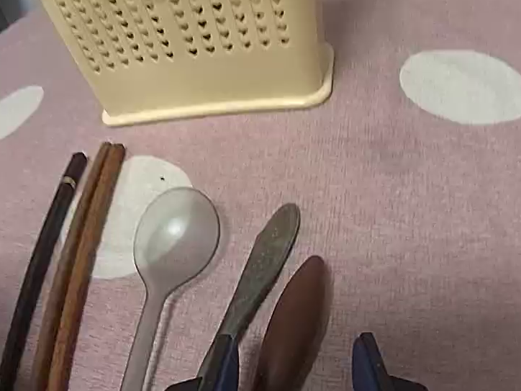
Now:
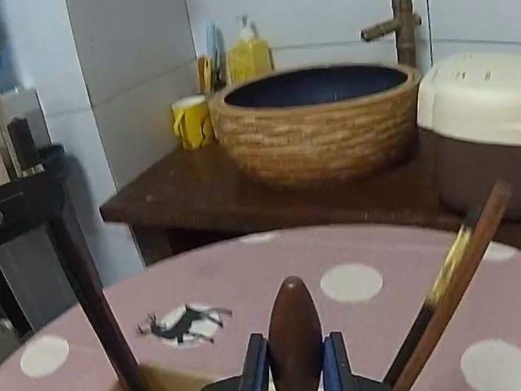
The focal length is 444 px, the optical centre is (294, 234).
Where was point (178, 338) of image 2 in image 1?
hidden
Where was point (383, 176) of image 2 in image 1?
out of view
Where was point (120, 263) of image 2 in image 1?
hidden
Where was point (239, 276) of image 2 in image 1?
out of view
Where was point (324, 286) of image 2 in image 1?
out of view
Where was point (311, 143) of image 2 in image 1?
out of view
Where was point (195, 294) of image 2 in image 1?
out of view
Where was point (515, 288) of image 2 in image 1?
out of view
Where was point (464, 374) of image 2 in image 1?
out of view
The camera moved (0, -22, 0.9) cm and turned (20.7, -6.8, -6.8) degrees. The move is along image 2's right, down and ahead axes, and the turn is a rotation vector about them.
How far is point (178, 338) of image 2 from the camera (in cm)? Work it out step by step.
Match in image 1: hidden, so can't triangulate
Depth: about 46.8 cm
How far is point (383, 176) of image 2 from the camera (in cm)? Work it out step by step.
Match in image 1: out of view, so can't triangulate
Depth: about 73.3 cm
